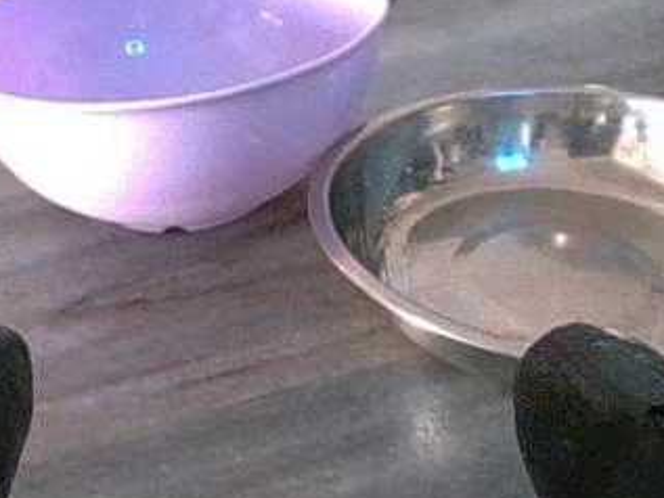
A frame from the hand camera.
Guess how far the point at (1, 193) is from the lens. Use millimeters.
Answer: 309 mm
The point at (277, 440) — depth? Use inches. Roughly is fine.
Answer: 8 in
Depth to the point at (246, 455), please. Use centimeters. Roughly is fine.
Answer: 20 cm
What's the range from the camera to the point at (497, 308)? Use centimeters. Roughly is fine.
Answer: 24 cm
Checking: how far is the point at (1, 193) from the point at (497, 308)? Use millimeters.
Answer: 184 mm
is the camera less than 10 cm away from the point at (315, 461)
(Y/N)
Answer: N
